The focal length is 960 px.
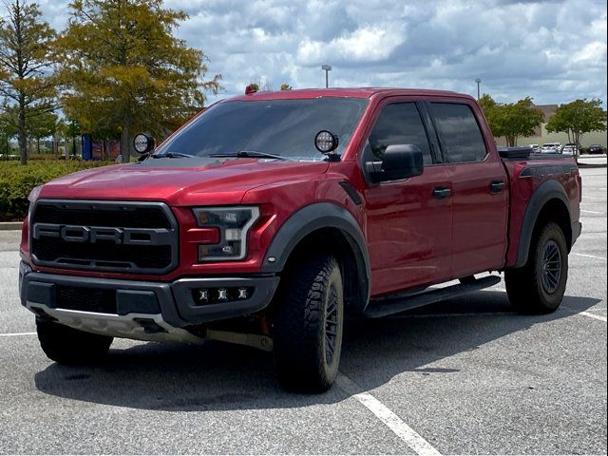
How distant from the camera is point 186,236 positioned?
5305 millimetres

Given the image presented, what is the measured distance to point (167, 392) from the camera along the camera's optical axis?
5.86 m

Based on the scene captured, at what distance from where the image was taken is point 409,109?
7.20 meters

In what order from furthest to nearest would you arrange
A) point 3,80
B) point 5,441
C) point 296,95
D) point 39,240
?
point 3,80 > point 296,95 > point 39,240 > point 5,441

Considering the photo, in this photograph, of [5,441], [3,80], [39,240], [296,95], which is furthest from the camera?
[3,80]

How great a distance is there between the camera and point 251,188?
5.43 metres

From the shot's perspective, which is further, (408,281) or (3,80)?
(3,80)

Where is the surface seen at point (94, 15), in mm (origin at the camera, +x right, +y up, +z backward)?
(-9289, 9415, -42750)

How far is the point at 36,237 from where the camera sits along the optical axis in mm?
5777

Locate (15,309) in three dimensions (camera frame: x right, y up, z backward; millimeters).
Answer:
(-2778, -783, -9289)

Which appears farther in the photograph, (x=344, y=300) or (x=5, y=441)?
(x=344, y=300)

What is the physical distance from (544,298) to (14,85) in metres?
38.7

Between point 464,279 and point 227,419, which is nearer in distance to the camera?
point 227,419

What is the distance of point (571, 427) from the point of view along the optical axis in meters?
5.03

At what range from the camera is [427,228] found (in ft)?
22.5

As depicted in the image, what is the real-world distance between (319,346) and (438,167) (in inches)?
83.7

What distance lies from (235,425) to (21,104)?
43.3m

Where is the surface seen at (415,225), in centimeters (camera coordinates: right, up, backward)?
(78, 2, -674)

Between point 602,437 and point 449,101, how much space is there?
3.76m

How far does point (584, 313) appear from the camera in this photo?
8.48 metres

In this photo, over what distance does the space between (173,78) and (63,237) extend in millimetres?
37287

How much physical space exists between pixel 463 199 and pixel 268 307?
2.19 m

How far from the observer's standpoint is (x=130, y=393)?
5844mm
